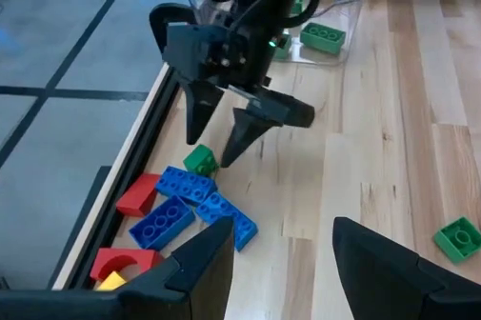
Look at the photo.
the lone green block seen at (459, 237) physical width: 1.5 in
